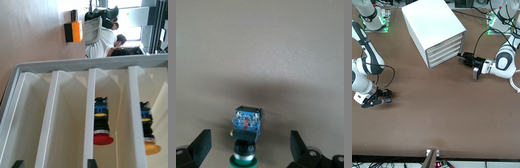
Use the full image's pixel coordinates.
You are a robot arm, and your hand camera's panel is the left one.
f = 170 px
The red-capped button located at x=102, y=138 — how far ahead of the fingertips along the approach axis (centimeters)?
9.7 centimeters
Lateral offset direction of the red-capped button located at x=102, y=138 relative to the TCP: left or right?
right
